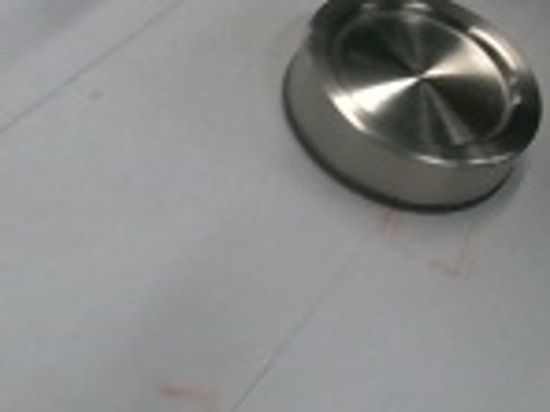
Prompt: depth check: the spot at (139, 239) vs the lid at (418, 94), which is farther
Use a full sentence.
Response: Between the spot at (139, 239) and the lid at (418, 94), the one lying at greater depth is the lid at (418, 94).

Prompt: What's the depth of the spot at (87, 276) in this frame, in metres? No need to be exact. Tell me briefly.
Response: The spot at (87, 276) is at a depth of 0.19 m.

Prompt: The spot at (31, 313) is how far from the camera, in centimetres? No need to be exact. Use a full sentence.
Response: The range from the camera to the spot at (31, 313) is 18 cm.

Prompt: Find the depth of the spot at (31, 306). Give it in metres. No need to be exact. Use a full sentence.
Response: From the viewpoint of this photo, the spot at (31, 306) is 0.18 m away.

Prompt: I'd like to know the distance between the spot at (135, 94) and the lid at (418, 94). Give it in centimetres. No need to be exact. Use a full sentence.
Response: The distance separating the spot at (135, 94) and the lid at (418, 94) is roughly 8 cm.

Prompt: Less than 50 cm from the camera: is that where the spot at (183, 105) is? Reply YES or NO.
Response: YES

